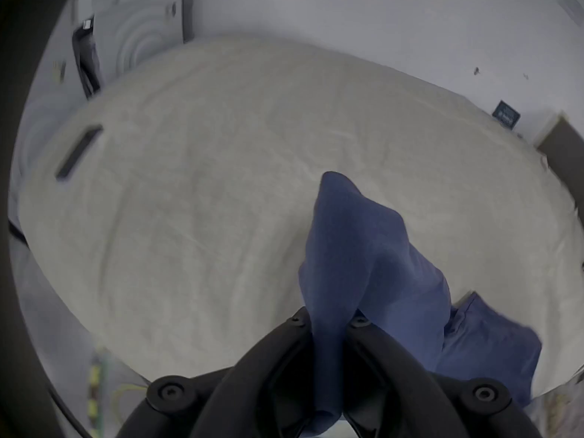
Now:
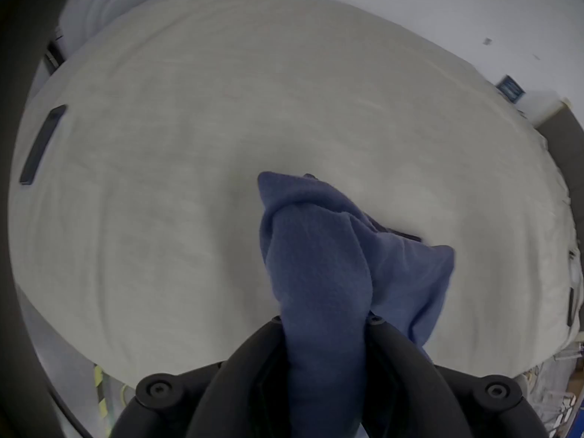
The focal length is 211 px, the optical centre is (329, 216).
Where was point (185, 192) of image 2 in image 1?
[187, 196]
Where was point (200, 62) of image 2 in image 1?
[210, 103]
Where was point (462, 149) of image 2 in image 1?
[442, 169]
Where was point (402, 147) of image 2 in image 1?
[375, 167]
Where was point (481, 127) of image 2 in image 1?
[467, 151]
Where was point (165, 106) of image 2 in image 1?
[180, 135]
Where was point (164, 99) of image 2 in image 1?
[180, 129]
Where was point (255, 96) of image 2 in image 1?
[250, 130]
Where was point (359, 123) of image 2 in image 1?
[335, 150]
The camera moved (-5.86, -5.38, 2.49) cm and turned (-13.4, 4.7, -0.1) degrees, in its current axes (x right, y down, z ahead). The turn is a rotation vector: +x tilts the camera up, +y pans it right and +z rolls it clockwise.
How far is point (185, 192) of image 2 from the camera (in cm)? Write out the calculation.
In image 1: (187, 196)
Lens distortion: too large to triangulate
Depth by eye ≈ 18.0 cm
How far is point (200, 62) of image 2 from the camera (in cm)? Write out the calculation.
In image 1: (210, 103)
Lens distortion: too large to triangulate
Depth by eye ≈ 23.1 cm
